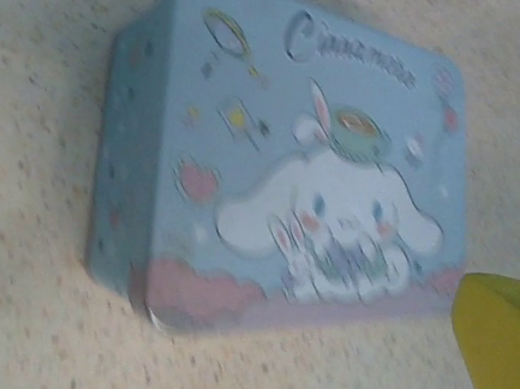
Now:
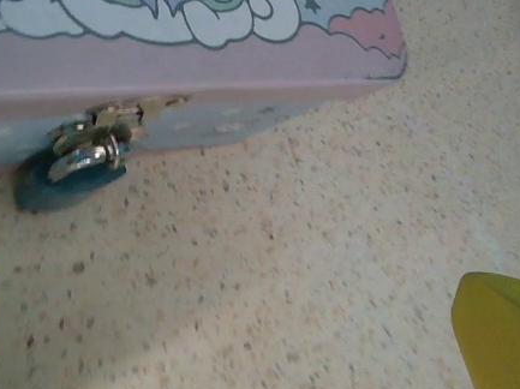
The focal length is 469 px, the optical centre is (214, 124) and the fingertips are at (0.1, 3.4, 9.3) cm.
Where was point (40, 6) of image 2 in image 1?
[306, 285]
